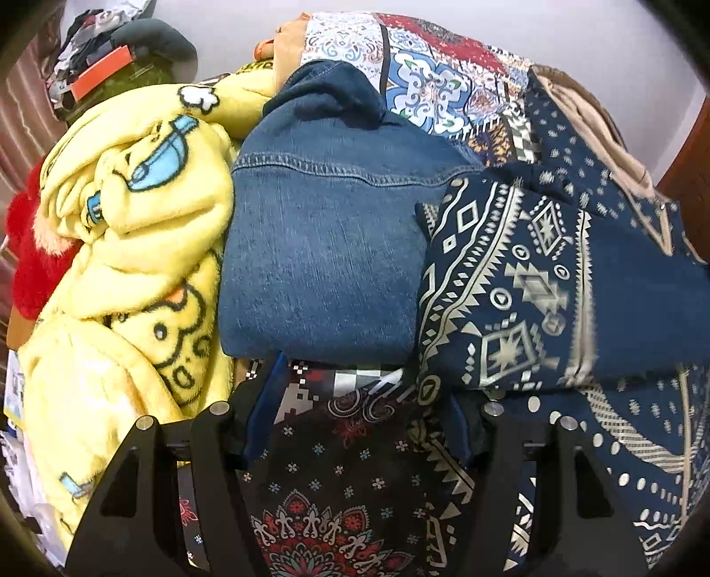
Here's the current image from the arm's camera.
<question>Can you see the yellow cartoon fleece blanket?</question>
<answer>Yes.</answer>
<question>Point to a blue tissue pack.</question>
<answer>Blue tissue pack not visible.</answer>
